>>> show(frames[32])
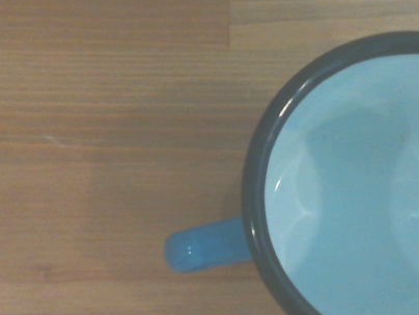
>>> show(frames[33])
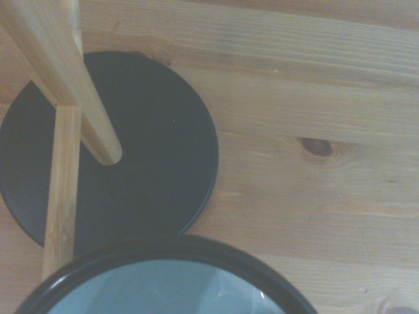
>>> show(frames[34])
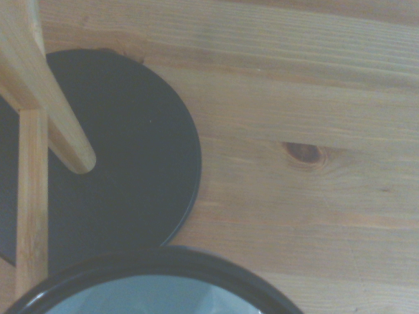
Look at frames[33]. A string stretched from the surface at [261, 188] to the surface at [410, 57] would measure 17.1 cm.
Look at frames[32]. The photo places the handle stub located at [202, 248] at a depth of 18.9 cm.
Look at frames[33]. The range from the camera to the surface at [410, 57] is 33.4 cm.
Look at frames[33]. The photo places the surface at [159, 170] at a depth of 28.6 cm.
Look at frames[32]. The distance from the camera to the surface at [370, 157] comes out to 23.6 cm.
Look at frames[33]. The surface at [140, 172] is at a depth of 28.4 cm.
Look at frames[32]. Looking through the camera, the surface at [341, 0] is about 25.3 cm away.
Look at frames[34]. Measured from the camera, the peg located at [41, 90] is 16.1 cm away.
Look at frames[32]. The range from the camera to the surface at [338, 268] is 22.9 cm.
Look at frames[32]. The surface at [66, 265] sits 24.0 cm from the camera.
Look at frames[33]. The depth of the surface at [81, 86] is 16.3 cm.
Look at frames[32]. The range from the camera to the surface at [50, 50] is 25.5 cm.
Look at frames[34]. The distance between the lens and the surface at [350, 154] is 31.7 cm.
